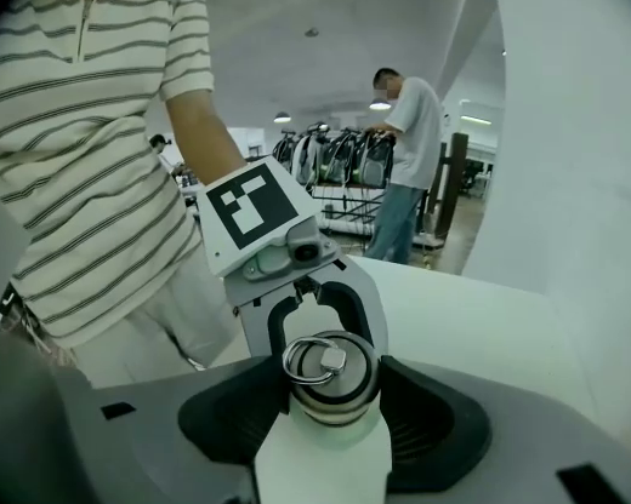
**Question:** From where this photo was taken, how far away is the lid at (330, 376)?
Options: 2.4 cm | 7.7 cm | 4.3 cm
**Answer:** 7.7 cm

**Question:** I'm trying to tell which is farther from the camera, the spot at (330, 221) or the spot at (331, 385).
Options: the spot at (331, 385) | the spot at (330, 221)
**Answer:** the spot at (330, 221)

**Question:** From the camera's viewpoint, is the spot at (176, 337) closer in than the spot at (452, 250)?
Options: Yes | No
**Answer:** Yes

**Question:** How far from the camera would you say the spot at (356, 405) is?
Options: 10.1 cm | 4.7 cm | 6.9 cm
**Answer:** 6.9 cm

